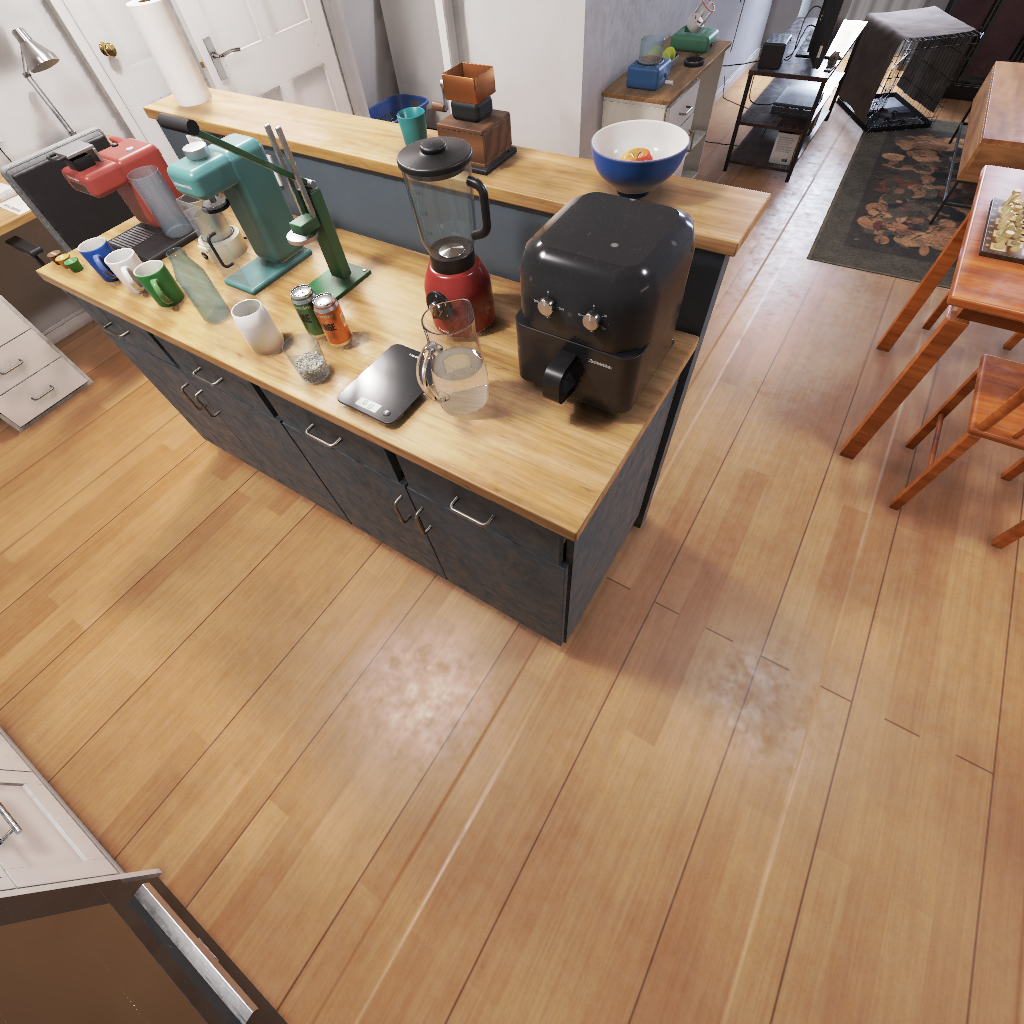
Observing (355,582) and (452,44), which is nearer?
(355,582)

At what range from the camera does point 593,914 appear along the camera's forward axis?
1276 mm

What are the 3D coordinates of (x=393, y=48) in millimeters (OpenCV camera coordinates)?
(-946, -3701, 3785)

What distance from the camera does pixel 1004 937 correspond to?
3.926ft

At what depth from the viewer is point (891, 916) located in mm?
1232

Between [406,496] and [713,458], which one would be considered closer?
[406,496]

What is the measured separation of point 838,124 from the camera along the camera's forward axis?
11.957ft

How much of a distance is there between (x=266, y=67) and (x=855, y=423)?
3.423 m

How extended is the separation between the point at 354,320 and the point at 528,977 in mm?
1764

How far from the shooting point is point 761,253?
2.823 metres

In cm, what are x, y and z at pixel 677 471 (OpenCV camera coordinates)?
(70.8, -17.3, 202.7)

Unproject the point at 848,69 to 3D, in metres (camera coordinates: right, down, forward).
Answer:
(2.581, -3.394, 3.636)

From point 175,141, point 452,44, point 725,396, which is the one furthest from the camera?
point 452,44

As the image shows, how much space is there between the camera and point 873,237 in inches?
111.05

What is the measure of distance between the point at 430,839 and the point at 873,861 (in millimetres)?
1230

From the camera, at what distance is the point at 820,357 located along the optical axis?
7.641 feet

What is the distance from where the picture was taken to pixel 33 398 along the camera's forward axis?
2402mm

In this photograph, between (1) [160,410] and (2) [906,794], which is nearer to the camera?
(2) [906,794]

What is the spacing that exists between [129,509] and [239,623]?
2.870ft

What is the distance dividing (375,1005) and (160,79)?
170.01 inches

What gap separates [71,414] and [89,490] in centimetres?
61.6

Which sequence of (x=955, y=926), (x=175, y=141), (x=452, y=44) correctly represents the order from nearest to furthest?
(x=955, y=926) < (x=175, y=141) < (x=452, y=44)

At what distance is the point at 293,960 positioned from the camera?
1270 mm
